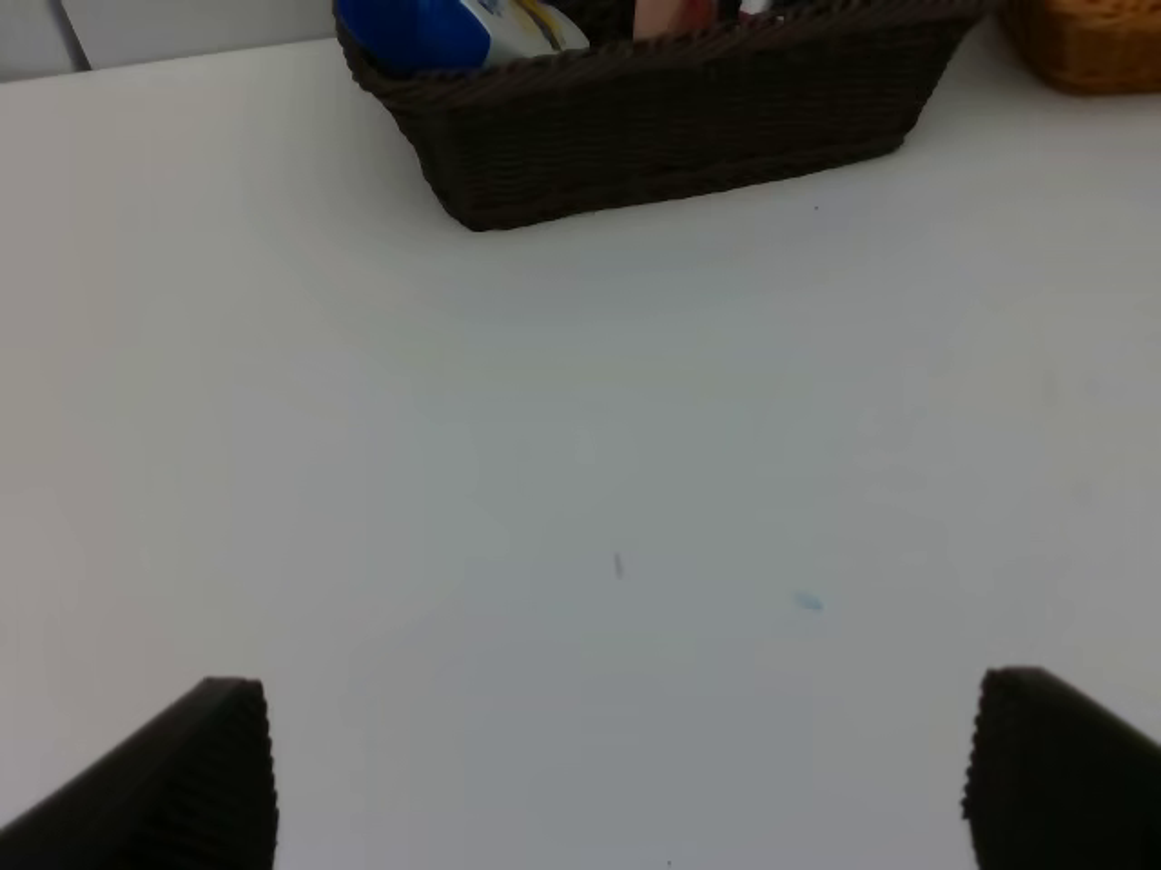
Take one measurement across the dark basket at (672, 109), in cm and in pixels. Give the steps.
Real size ≈ 24.9 cm
Opposite edges: (396, 121), (927, 98)
Size in the image = sqrt((927 - 396)^2 + (121 - 98)^2) = 531 px
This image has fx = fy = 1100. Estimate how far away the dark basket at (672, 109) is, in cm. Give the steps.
Depth = focal length * real size / size in the image = 1100 * 24.9 / 531 = 51.6 cm
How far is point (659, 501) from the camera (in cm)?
44.2
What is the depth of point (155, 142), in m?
0.569
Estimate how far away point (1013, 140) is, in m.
0.562
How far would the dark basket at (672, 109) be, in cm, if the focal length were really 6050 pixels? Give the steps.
Depth = focal length * real size / size in the image = 6050 * 24.9 / 531 = 283.7 cm
